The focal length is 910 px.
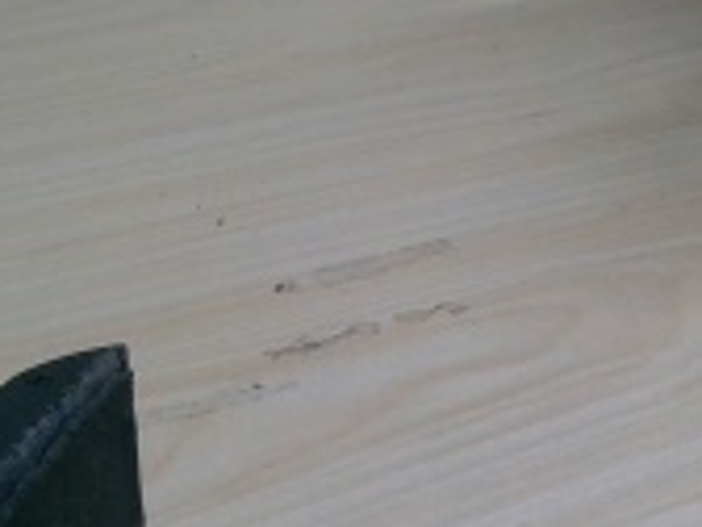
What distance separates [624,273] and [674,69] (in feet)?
0.403

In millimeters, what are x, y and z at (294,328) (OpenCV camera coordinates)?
(-14, 17, 238)

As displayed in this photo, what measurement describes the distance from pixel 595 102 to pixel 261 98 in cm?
11.9

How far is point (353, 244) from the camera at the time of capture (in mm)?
264

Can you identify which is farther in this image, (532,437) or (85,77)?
(85,77)

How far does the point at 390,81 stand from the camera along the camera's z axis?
33.8 centimetres

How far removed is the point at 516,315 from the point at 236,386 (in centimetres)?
7.4

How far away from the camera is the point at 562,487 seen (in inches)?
7.57

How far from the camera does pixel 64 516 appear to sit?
82 mm

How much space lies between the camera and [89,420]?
8.8cm

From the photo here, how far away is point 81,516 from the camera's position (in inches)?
3.36

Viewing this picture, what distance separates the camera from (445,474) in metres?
0.197

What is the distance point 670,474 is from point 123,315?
0.145 metres

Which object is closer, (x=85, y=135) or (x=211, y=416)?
(x=211, y=416)

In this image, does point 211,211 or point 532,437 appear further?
point 211,211

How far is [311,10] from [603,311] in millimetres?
212

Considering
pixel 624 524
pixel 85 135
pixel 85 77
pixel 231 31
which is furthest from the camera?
pixel 231 31

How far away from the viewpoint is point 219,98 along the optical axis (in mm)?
336

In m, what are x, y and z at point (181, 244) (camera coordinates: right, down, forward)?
(-0.049, -0.005, 0.269)

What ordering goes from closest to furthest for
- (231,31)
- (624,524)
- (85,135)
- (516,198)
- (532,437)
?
(624,524) → (532,437) → (516,198) → (85,135) → (231,31)

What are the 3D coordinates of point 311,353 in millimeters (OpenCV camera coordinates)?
(-10, 23, 230)

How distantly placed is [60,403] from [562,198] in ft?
0.701

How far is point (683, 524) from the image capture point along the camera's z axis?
0.182m
